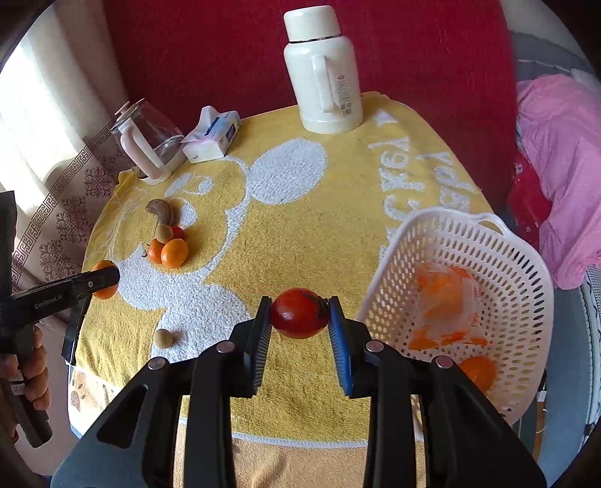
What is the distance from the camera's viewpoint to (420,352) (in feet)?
0.506

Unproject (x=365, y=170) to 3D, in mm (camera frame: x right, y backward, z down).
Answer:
(100, -317, -112)

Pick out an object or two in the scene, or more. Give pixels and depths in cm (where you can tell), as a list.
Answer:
- white perforated basket [518,270]
- red tomato-like fruit [299,314]: 11.3 cm

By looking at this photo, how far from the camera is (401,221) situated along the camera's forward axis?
0.259m

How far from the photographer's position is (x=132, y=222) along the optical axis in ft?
1.311

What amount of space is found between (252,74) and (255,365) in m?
0.935

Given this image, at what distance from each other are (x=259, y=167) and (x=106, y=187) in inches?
28.13

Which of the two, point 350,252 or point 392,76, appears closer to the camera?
point 350,252

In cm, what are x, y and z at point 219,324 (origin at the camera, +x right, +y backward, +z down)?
(-9.0, -24.5, 9.0)

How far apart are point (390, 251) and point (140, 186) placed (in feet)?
1.975

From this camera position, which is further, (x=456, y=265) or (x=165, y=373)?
(x=456, y=265)

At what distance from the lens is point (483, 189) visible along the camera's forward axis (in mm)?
826

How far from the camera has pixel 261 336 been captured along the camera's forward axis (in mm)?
90

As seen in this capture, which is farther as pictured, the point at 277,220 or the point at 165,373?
the point at 277,220

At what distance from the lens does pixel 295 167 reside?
0.347 m

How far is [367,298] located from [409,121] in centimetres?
40.1

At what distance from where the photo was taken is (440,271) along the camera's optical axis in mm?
173

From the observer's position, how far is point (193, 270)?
0.296m
